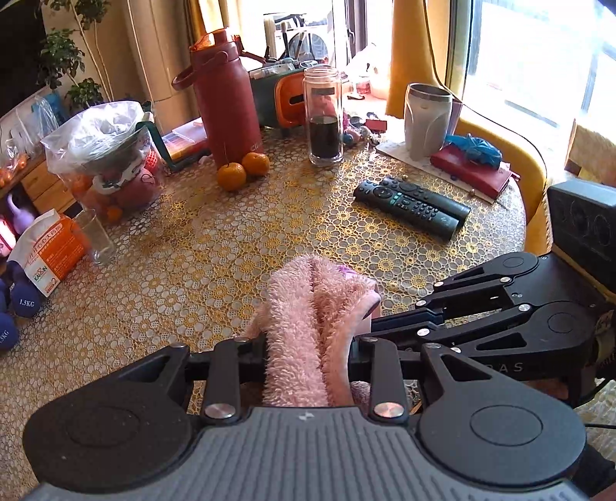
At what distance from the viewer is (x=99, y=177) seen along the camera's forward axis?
1.376 feet

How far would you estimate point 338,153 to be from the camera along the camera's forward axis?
50.2 cm

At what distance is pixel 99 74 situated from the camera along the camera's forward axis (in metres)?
1.09

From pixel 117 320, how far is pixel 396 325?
34.3cm

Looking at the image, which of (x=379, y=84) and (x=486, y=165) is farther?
(x=379, y=84)

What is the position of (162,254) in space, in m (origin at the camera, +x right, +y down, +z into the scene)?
(-0.212, -0.004, 0.394)

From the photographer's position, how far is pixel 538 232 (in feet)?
2.17

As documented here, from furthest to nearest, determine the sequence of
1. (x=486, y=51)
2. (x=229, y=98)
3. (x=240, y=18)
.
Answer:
(x=486, y=51)
(x=240, y=18)
(x=229, y=98)

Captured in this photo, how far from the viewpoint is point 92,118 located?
0.34 meters

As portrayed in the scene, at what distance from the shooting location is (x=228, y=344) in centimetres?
9.7

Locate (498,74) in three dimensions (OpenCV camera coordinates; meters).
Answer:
(1.607, -1.509, 1.615)

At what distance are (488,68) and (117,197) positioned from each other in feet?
8.69

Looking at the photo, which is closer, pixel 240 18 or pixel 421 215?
pixel 421 215

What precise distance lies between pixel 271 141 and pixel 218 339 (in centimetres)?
46.1

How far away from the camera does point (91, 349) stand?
288 millimetres

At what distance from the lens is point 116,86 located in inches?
48.32

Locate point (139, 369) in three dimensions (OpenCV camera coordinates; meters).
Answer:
(-0.049, 0.034, 0.071)

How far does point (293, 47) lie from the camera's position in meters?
1.59

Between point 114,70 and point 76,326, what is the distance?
1676mm

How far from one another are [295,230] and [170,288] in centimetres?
18.9

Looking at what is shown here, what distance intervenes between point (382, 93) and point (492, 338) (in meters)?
2.67

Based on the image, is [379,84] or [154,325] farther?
[379,84]

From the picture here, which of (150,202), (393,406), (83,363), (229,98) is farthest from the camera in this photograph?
(150,202)
